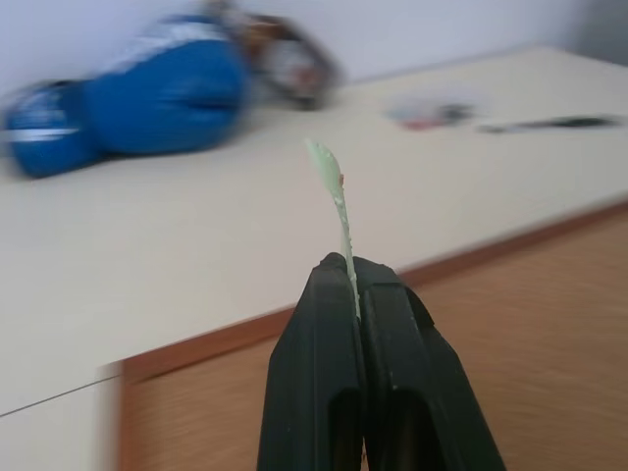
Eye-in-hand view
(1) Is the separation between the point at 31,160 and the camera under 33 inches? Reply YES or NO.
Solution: YES
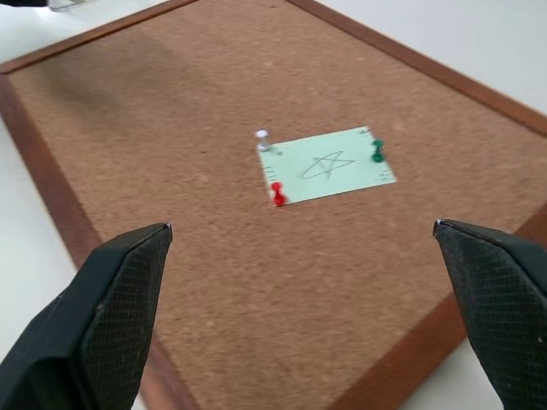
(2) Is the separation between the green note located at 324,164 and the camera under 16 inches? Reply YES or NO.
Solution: YES
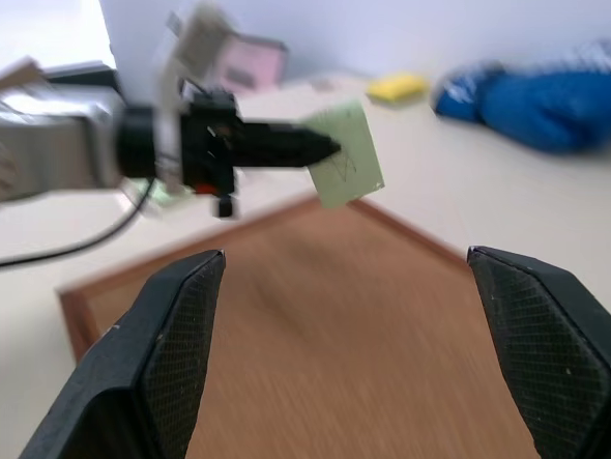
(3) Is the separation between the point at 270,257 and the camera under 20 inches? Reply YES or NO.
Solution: YES
